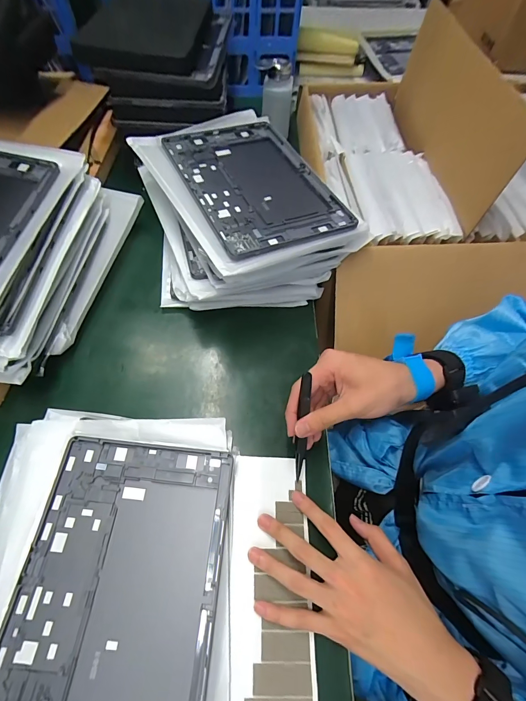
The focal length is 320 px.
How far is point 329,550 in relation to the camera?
0.280 meters

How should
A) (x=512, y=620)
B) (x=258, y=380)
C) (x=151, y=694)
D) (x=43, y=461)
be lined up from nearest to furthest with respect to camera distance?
(x=151, y=694) < (x=512, y=620) < (x=43, y=461) < (x=258, y=380)

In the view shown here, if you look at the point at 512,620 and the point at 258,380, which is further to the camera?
the point at 258,380

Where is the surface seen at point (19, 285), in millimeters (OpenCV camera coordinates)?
(-251, -61, 326)

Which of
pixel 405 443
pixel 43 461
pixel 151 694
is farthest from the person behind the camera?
pixel 405 443

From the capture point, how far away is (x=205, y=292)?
0.387 metres

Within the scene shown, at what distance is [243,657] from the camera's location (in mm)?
239

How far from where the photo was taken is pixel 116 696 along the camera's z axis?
0.666ft

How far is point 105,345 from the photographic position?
40.5cm

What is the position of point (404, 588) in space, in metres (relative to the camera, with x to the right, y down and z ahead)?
(0.119, 0.205, 0.254)

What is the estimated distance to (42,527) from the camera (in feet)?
0.862

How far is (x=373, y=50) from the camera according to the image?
84.1cm

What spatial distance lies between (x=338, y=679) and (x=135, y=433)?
28.3 centimetres

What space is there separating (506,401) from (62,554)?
0.402 meters

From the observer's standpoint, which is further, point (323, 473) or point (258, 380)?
point (258, 380)

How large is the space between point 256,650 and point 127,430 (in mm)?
233

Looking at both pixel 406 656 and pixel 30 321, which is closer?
pixel 406 656

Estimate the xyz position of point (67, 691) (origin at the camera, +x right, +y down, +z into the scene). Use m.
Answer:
(-0.148, 0.259, 0.201)

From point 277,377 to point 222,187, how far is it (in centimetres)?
25.3

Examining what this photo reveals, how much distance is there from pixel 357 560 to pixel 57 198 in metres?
0.518

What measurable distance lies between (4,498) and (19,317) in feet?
0.585

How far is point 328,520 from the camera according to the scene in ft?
0.956

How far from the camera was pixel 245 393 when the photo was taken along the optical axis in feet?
1.248
